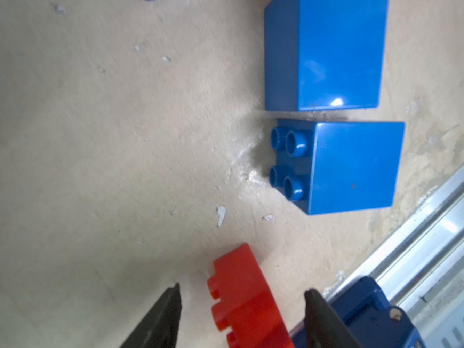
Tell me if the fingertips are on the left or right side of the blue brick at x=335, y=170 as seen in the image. left
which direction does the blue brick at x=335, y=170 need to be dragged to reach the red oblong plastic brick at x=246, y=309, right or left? left
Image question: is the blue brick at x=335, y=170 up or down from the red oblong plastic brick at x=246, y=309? up
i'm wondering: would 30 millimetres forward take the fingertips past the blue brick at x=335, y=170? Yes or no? Yes
